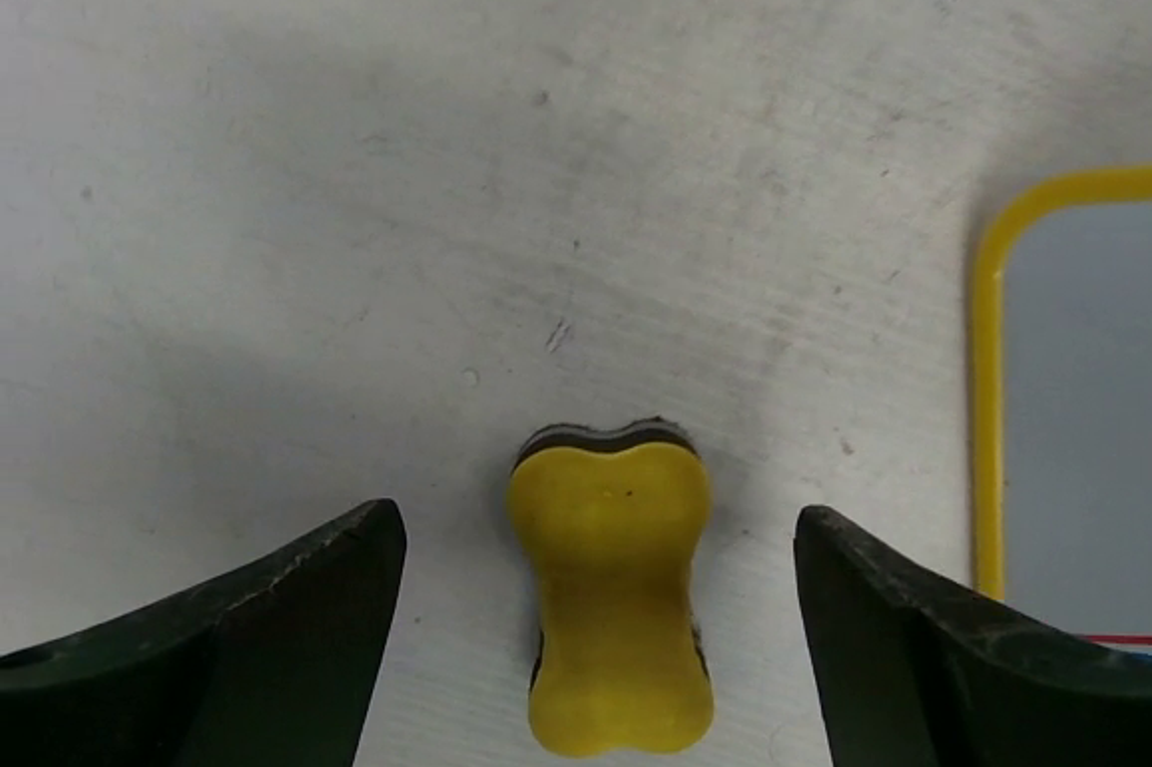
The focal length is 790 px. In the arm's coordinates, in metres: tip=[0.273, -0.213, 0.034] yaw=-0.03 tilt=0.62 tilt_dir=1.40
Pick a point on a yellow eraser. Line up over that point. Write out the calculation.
Yellow eraser: at (608, 505)
Going straight down, the gripper lands at: (594, 516)
Offset right in the picture ≈ 0.003 m
Offset up in the picture ≈ 0.002 m
Picture right, in the arm's axes = (cos(yaw), sin(yaw)) = (cos(-0.03), sin(-0.03)) = (1.000, -0.030)
Picture up, in the arm's axes = (-sin(yaw), cos(yaw)) = (0.030, 1.000)
Move = offset right · picture right + offset up · picture up = 0.003 · (1.000, -0.030) + 0.002 · (0.030, 1.000) = (0.003, 0.002) m
Goal = tip + move = (0.273, -0.213) + (0.003, 0.002) = (0.276, -0.211) m
Length of the move = √(0.003² + 0.002²) = 0.004 m
Lined up already (within 0.02 m)? 0.004 < 0.02, so yes
